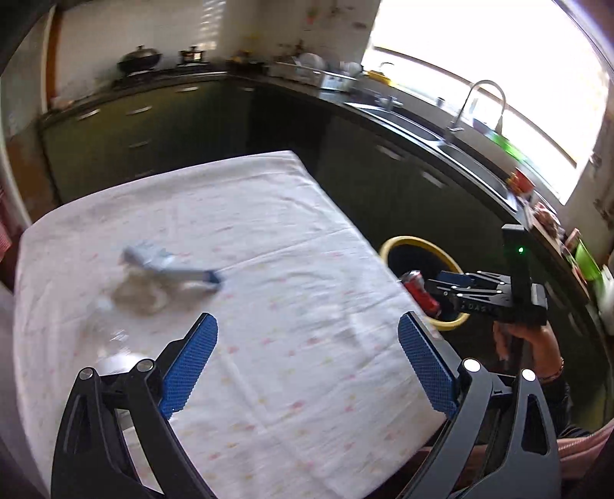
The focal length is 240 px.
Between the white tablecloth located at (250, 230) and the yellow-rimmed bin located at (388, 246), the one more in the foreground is the white tablecloth.
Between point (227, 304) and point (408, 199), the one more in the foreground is point (227, 304).
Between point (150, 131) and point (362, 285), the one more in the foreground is point (362, 285).
